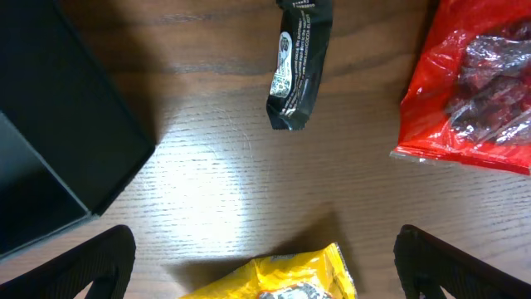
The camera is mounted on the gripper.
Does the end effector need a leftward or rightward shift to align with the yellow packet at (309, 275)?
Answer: Right
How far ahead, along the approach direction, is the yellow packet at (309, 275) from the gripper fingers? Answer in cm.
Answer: ~8 cm
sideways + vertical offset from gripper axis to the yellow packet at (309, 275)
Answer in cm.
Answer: Right by 3 cm; down by 10 cm
